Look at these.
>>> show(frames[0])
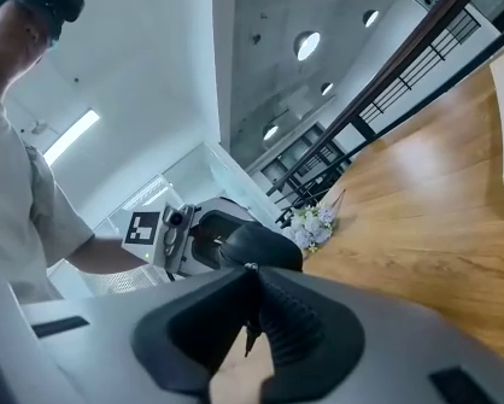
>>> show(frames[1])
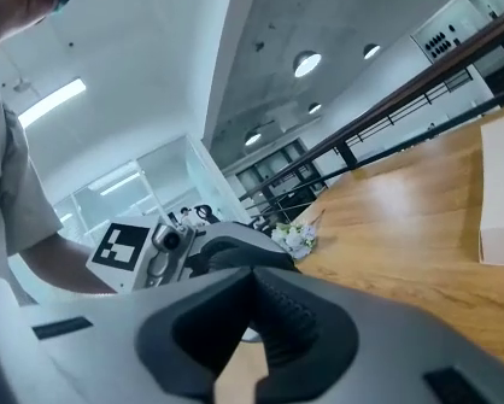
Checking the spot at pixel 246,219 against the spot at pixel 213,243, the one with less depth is the spot at pixel 213,243.
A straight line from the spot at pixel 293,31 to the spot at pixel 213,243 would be 398 cm long.
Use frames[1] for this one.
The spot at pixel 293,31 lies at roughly 247 cm from the camera.
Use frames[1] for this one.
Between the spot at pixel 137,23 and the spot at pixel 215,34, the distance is 128 cm.
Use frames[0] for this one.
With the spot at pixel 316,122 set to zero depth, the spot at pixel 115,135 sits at -281 cm.
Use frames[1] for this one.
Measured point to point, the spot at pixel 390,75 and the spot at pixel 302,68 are 334 cm apart.
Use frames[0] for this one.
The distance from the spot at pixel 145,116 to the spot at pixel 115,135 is 57 cm.
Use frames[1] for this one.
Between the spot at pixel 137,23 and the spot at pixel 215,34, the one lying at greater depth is the spot at pixel 137,23.
